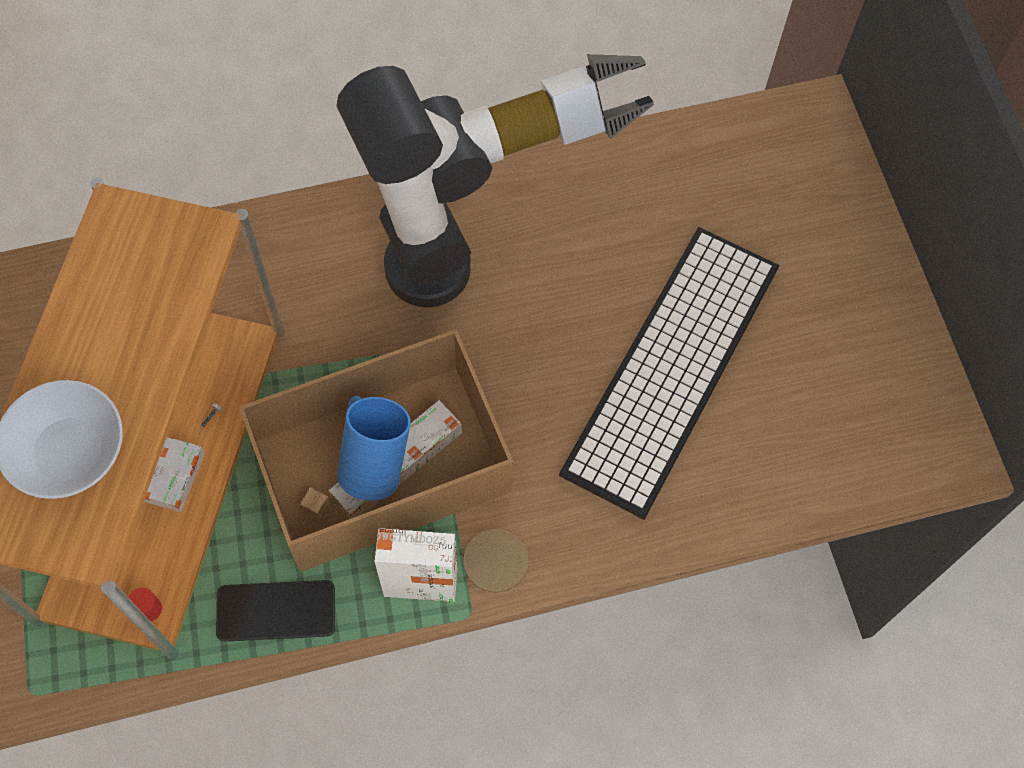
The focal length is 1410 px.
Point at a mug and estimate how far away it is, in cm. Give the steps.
Pixel: (372, 458)
Edge pixels: (365, 499), (381, 398)
Span in the image = √((381 - 365)² + (499 - 398)²) = 102 px
Actual span ≈ 13.0 cm
Depth = focal length × actual span / span in the image = 1410 × 13.0 / 102 = 179.7 cm
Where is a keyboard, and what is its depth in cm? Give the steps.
Pixel: (669, 373)
Edge pixels: (629, 349), (711, 393)
Span in the image = √((711 - 629)² + (393 - 349)²) = 93 px
Actual span ≈ 12.9 cm
Depth = focal length × actual span / span in the image = 1410 × 12.9 / 93 = 195.6 cm
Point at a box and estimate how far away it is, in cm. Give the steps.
Pixel: (416, 564)
Edge pixels: (375, 562), (456, 568)
Span in the image = √((456 - 375)² + (568 - 562)²) = 81 px
Actual span ≈ 9.7 cm
Depth = focal length × actual span / span in the image = 1410 × 9.7 / 81 = 168.9 cm
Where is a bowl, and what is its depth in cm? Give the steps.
Pixel: (59, 439)
Edge pixels: (61, 381), (61, 497)
Span in the image = 497 - 381 = 116 px
Actual span ≈ 13.0 cm
Depth = focal length × actual span / span in the image = 1410 × 13.0 / 116 = 158.0 cm
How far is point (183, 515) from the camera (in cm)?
186.7
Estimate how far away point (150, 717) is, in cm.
262.5
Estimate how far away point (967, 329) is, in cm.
194.6
